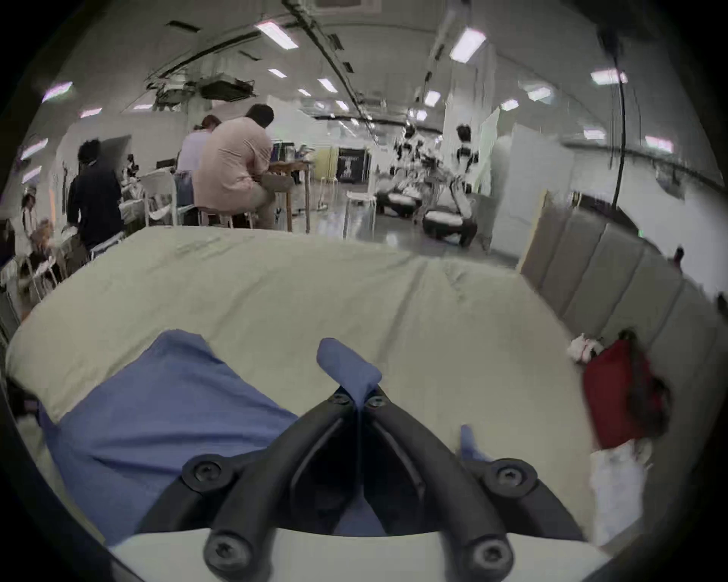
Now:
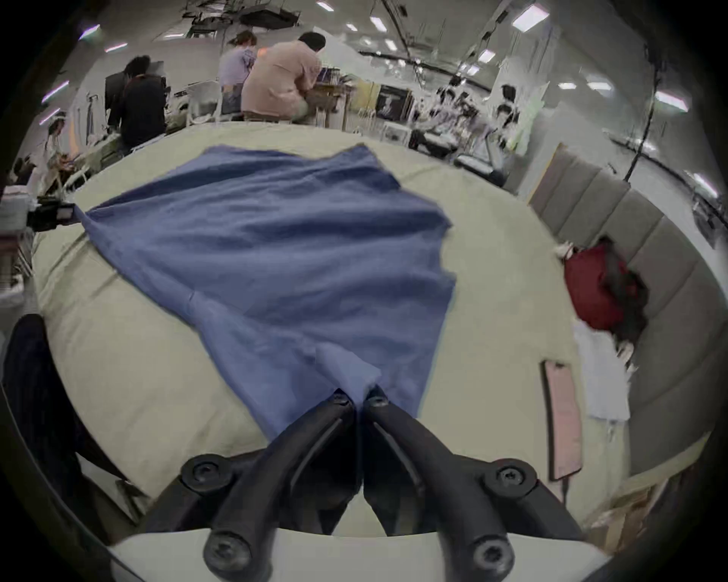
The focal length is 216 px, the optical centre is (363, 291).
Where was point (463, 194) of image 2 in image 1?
[449, 329]
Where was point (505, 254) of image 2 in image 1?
[507, 435]
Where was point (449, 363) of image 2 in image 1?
out of view
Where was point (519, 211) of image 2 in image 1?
[513, 304]
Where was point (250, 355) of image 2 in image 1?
out of view
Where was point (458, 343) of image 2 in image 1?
out of view
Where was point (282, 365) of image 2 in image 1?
out of view
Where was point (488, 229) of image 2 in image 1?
[486, 397]
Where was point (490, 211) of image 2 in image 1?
[485, 345]
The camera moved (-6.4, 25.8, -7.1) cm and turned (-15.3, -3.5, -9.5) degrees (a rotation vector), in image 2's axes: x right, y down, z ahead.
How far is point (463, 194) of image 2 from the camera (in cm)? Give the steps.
Match in image 1: (449, 329)
Lens distortion: too large to triangulate
Depth ~ 50.3 cm
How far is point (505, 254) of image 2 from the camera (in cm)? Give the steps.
Match in image 1: (507, 435)
Lens distortion: too large to triangulate
Depth ~ 34.7 cm
